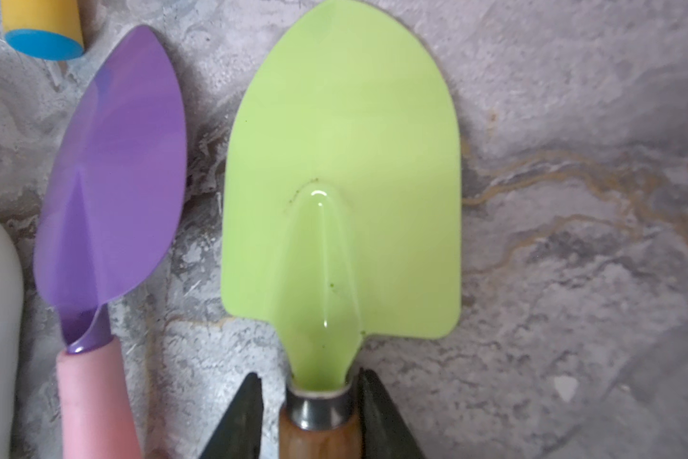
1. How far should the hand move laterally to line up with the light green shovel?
Right: 7 mm
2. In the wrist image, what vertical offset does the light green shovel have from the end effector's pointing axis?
Up: 43 mm
